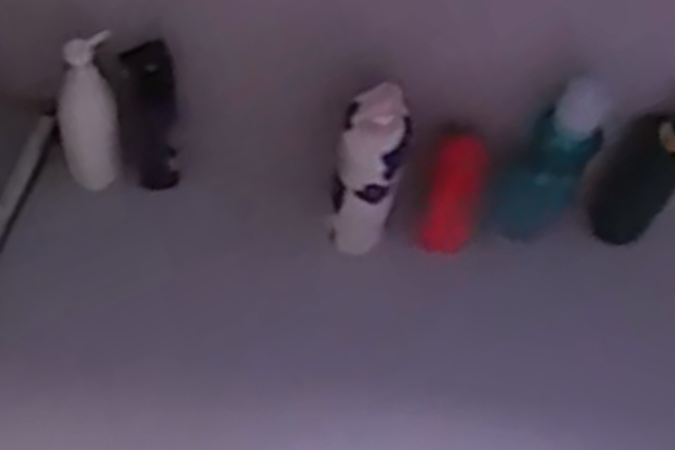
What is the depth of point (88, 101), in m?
1.359
